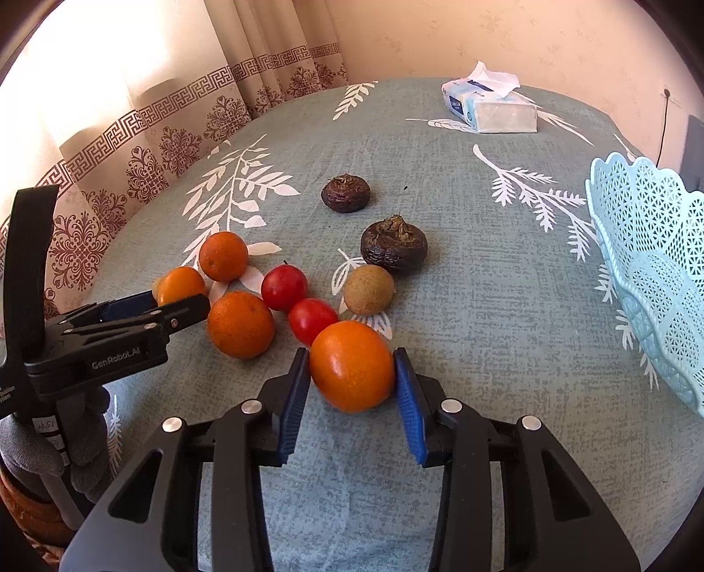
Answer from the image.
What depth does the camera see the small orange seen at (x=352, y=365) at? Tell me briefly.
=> 100 mm from the camera.
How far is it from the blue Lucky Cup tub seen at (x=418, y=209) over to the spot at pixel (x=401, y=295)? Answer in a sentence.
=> No blue Lucky Cup tub in view, so I can't say.
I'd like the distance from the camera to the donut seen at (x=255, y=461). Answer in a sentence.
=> I can't tell, because I don't see any donut.
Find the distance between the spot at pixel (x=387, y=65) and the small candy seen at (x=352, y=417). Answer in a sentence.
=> This photo doesn't show any small candy.
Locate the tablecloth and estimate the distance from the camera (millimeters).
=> (x=483, y=308), 133 mm
